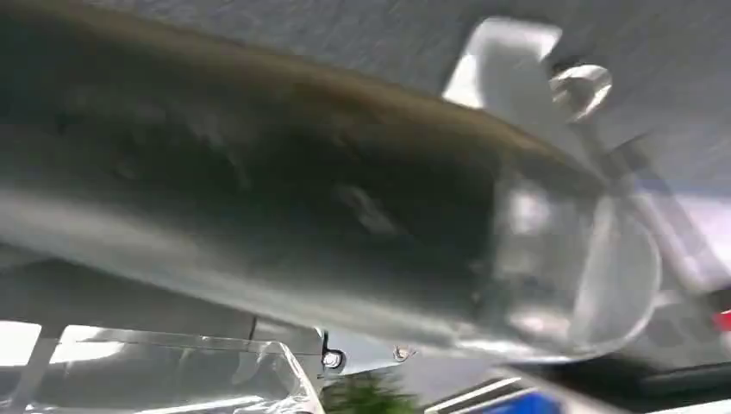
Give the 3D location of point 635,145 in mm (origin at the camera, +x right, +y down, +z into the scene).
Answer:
(1251, -299, 1715)

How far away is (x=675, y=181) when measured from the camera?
203.8 centimetres

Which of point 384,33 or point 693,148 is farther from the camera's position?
point 693,148

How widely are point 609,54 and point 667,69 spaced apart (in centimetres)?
29.3

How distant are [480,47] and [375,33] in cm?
33.1

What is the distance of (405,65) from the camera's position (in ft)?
3.937

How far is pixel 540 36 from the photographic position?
3.748 ft

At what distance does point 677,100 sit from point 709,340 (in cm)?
124.4

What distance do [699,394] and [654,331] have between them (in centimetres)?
12.1

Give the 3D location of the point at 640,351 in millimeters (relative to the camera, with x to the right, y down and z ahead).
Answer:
(481, 248, 646)

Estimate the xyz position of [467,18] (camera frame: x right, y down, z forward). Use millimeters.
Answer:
(300, -566, 1097)

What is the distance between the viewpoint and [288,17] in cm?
102.4

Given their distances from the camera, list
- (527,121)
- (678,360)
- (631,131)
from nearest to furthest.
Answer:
(678,360) < (527,121) < (631,131)

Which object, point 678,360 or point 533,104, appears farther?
point 533,104

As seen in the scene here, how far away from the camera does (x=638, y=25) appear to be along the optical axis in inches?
46.80

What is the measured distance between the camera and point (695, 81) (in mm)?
1433

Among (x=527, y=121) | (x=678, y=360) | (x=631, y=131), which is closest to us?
(x=678, y=360)

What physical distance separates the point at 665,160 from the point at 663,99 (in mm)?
516

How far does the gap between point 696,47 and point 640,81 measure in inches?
6.96

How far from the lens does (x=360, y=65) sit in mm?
1178

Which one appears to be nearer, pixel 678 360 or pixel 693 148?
pixel 678 360

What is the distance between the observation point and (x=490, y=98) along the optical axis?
1.019 metres

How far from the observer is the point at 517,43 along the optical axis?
1147mm
